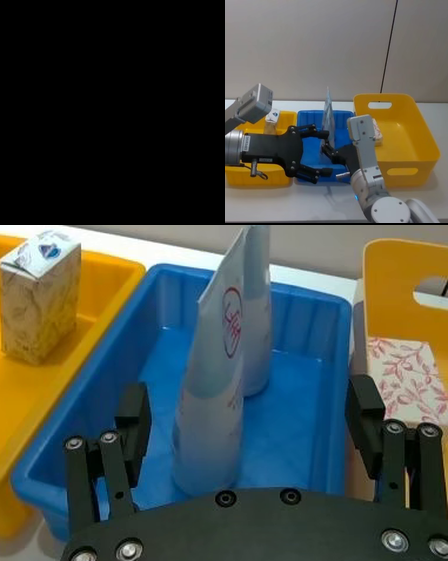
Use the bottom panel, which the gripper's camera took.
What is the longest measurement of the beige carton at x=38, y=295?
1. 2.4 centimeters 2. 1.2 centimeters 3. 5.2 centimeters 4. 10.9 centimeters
4
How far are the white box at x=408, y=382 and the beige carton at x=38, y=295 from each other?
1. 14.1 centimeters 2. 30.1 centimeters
2
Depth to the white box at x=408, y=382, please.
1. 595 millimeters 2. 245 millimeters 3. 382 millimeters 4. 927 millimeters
3
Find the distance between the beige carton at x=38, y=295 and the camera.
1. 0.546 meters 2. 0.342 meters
2
